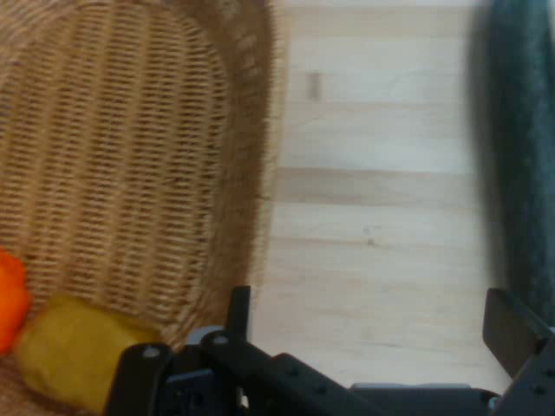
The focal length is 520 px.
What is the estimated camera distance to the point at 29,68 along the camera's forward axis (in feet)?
1.24

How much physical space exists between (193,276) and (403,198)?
14.4 centimetres

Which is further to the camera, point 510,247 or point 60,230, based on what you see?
point 60,230

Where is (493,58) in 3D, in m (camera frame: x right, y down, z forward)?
(0.133, -0.092, 0.326)

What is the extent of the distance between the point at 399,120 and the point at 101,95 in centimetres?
20.6

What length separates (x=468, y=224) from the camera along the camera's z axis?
329 mm

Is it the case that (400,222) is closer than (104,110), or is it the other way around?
(400,222)

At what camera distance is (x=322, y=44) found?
1.191ft

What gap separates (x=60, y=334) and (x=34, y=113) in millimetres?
167

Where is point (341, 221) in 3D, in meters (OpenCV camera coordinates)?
(0.041, 0.009, 0.338)

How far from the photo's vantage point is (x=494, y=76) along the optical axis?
0.32 meters

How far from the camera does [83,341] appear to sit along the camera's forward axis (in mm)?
289

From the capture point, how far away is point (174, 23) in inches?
14.72

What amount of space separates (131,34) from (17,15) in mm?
85

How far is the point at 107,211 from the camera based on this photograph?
354 millimetres

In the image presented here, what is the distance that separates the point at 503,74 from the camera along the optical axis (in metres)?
0.32

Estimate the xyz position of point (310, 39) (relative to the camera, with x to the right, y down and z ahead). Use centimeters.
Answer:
(2.3, -11.6, 36.5)

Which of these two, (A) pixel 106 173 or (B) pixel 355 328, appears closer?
(B) pixel 355 328

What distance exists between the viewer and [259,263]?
26.8 centimetres

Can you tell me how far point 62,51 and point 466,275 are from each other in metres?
0.32

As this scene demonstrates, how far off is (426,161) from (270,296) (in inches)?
5.23
